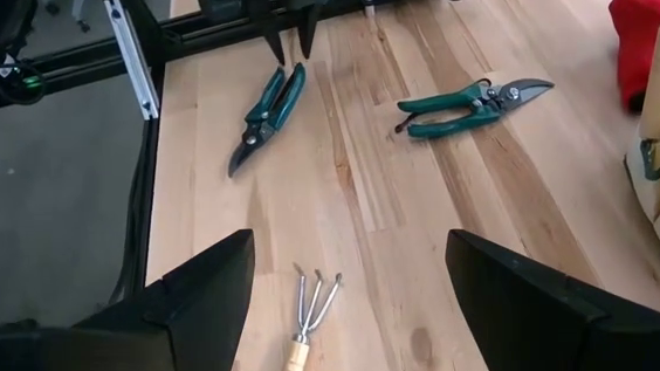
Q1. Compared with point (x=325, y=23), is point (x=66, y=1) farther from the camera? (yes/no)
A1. yes

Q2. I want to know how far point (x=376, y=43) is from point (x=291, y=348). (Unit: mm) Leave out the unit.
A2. 383

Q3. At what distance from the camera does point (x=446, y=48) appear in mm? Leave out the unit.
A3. 476

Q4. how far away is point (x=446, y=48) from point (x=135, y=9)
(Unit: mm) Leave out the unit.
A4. 406

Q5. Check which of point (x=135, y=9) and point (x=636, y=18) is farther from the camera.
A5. point (x=135, y=9)

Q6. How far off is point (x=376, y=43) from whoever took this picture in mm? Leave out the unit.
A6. 500

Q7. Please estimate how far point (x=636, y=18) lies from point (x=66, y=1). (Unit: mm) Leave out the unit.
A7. 3185

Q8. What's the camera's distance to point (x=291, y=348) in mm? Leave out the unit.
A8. 315

